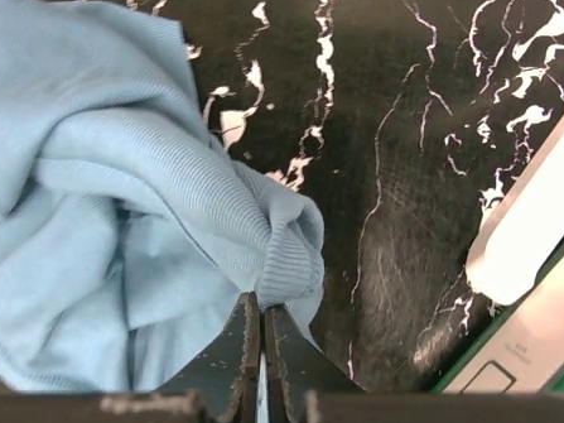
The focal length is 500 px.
By my estimate, the point at (145, 10) is 0.276 m from the camera.
Between the point at (3, 105) and the point at (544, 196), the one lying at greater depth is the point at (544, 196).
When the point at (97, 186) and the point at (415, 6) are compared by camera distance, the farther is the point at (415, 6).
From the point at (97, 186) to the point at (415, 6) it is 0.186 m.
The distance from the point at (544, 196) to the point at (491, 333) is 0.072 m.
Seen from the camera, the point at (491, 333) lies at a depth of 0.243 m.
The z-distance from the camera to the point at (276, 96) is 0.271 m.
